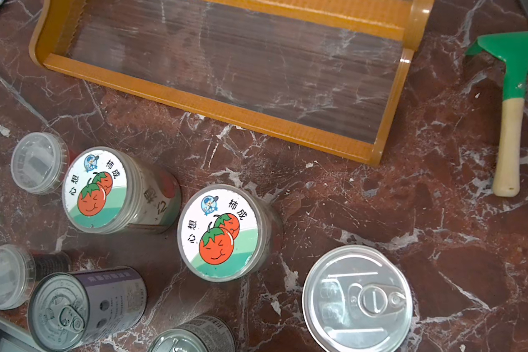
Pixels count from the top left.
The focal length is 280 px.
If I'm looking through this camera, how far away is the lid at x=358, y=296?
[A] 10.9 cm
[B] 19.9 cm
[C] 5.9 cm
B

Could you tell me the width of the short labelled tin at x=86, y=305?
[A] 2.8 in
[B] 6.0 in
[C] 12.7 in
A

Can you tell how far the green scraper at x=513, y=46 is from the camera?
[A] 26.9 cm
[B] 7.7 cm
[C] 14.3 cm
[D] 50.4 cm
A

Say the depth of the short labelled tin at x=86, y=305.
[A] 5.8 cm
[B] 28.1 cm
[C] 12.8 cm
B

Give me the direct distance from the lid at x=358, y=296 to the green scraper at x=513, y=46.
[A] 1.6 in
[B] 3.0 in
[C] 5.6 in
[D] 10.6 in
D

